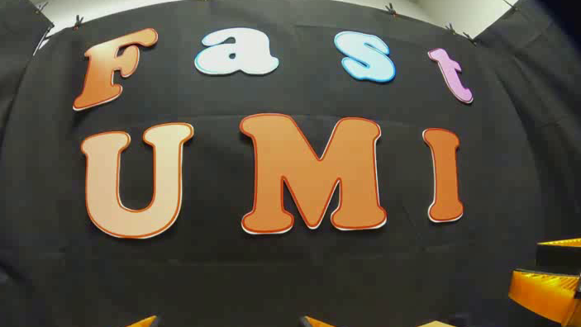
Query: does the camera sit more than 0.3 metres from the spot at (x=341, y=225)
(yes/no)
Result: yes
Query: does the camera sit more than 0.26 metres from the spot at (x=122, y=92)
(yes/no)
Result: yes
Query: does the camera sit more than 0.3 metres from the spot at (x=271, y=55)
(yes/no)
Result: yes
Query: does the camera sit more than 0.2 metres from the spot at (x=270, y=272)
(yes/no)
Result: yes
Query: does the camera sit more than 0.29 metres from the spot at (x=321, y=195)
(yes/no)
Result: yes
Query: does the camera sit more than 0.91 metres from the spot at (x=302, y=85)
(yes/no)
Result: no
